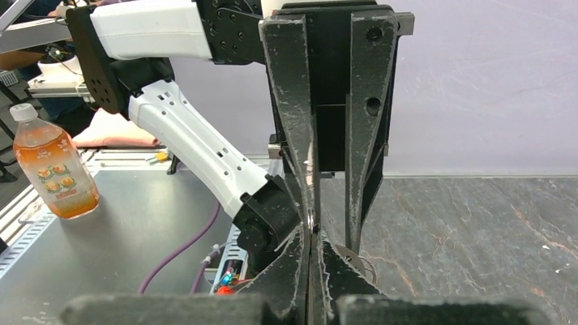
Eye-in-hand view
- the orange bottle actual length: 0.203m.
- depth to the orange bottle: 0.571m.
